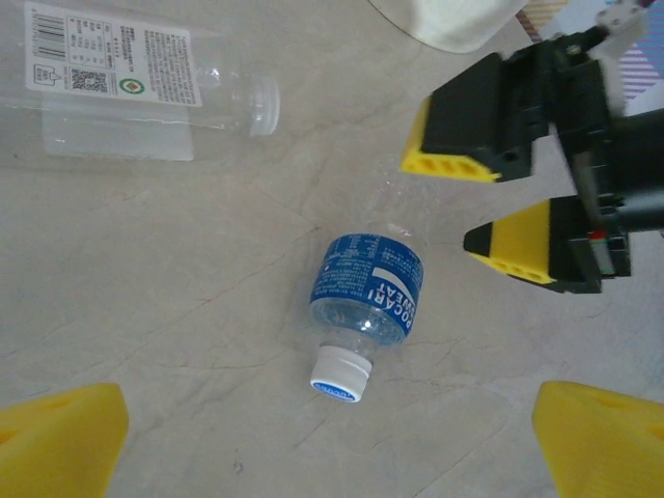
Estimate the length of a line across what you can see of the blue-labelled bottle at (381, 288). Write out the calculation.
Actual span ≈ 6.0 cm
Endpoints: (319, 272), (418, 299)
Apparent span = √((418 − 319)² + (299 − 272)²) = 103 px
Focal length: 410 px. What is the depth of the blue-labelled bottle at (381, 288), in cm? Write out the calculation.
Distance from the camera = focal length × actual span / apparent span = 410 × 6.0 / 103 = 23.9 cm
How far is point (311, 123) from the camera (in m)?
0.337
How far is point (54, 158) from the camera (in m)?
0.238
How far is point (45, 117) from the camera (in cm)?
20.0
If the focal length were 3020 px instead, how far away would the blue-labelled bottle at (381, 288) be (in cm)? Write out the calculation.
Distance from the camera = focal length × actual span / apparent span = 3020 × 6.0 / 103 = 175.9 cm
